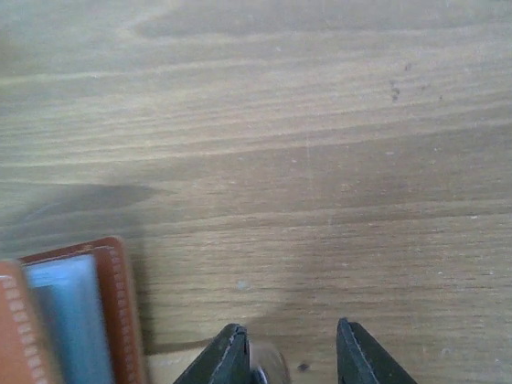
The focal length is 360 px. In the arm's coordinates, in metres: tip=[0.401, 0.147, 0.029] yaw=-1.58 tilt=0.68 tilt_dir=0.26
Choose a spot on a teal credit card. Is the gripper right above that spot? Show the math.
Teal credit card: pixel (65, 283)
Going straight down, the gripper lands at: (306, 335)
Error right in the picture ≈ -0.060 m
Error up in the picture ≈ 0.016 m
Picture right, in the arm's axes = (cos(yaw), sin(yaw)) = (cos(-1.58), sin(-1.58)) = (-0.009, -1.000)
Picture up, in the arm's axes = (-sin(yaw), cos(yaw)) = (1.000, -0.009)
Move = error right × picture right + error up × picture up = -0.060 × (-0.009, -1.000) + 0.016 × (1.000, -0.009) = (0.017, 0.060) m
Target = tip + move = (0.401, 0.147) + (0.017, 0.060) = (0.418, 0.207) m
Length of the move = √(0.017² + 0.060²) = 0.062 m
Lined up (within 0.02 m)? 0.062 ≥ 0.02, so no
